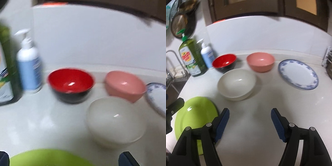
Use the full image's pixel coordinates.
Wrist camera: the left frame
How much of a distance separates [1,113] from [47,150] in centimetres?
18.3

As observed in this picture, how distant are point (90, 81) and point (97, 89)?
7.8cm

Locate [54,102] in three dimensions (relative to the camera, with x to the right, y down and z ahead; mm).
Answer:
(-78, 53, 366)

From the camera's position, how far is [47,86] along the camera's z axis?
0.430 meters

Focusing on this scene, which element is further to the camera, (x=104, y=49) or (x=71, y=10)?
(x=104, y=49)

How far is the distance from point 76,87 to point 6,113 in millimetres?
208

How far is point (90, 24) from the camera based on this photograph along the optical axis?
38.5cm

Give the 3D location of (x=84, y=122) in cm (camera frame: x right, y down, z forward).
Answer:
(0.5, 9.2, 31.6)

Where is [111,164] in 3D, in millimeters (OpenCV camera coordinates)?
(61, 152, 232)

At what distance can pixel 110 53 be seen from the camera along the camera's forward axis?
1.461ft

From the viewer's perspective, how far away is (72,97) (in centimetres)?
32.1

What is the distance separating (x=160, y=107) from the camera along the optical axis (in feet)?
1.341

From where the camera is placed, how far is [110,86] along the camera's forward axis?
14.85 inches

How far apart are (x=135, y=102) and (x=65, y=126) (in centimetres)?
23.3

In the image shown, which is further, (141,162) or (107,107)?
(107,107)

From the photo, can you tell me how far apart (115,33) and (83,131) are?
304mm

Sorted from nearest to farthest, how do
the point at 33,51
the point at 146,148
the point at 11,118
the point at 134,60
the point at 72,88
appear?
the point at 146,148
the point at 11,118
the point at 33,51
the point at 72,88
the point at 134,60

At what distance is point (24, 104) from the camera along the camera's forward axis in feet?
1.141

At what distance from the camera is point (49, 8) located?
1.115ft

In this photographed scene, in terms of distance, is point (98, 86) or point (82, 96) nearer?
point (82, 96)

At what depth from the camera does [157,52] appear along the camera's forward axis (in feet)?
1.531

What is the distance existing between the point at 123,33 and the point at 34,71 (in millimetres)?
292

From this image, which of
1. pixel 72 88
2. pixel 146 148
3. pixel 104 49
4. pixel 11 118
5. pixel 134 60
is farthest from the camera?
pixel 134 60
